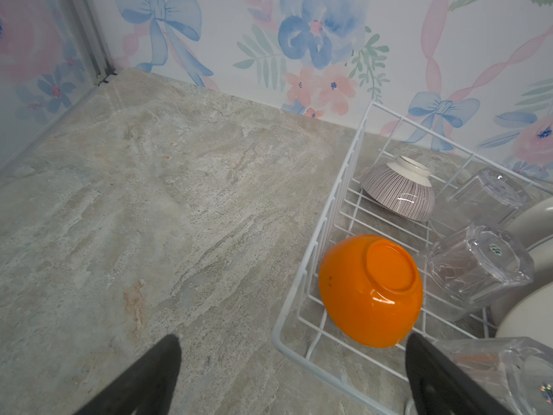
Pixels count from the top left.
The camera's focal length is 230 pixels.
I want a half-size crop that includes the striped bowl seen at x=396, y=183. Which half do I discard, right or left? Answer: left
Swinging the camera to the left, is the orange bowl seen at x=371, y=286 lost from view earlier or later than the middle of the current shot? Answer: earlier
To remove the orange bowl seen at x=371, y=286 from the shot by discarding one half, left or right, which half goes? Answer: right
